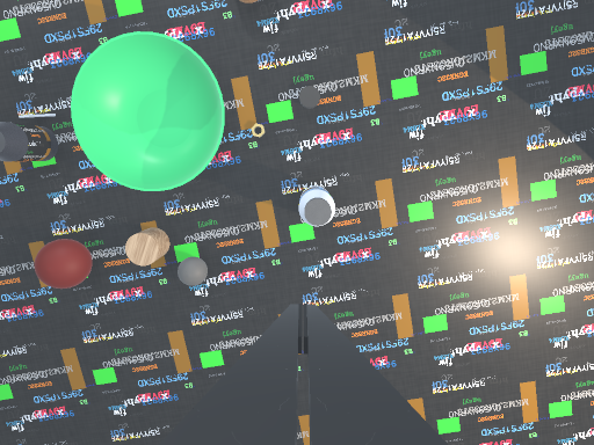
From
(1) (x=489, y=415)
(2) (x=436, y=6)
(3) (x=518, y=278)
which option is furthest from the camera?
(1) (x=489, y=415)

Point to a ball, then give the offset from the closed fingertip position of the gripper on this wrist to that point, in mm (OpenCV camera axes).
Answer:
(193, 271), offset (-140, 29, 346)

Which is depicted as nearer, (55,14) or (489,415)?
(55,14)

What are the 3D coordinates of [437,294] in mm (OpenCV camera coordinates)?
(201, 103, 542)

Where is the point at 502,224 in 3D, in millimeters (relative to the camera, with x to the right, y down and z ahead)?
(283, 2, 524)

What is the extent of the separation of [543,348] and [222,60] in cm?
60.4

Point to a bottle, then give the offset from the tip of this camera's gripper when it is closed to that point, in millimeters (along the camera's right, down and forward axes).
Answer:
(316, 206), offset (18, -54, 258)

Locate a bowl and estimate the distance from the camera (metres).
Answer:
[147, 111], 0.506 metres

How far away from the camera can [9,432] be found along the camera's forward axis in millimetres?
594

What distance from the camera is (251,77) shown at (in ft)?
1.638

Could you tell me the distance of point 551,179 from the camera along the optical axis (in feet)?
1.681

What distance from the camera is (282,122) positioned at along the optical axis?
0.508m

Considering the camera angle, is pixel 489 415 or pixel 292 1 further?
pixel 489 415

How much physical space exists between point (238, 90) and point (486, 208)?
370mm

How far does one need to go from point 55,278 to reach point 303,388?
37.3 centimetres

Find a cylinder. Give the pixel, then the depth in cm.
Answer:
(147, 246), 49.7 cm

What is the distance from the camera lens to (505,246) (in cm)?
52.9

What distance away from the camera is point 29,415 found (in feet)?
1.931

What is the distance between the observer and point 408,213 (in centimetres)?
52.4

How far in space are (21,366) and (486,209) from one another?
0.717 m

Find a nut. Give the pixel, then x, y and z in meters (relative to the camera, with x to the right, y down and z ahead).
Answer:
[255,126], at (-0.054, -0.126, 0.502)

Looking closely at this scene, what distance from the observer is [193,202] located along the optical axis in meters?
0.528

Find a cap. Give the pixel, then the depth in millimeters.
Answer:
(309,96), 489 millimeters
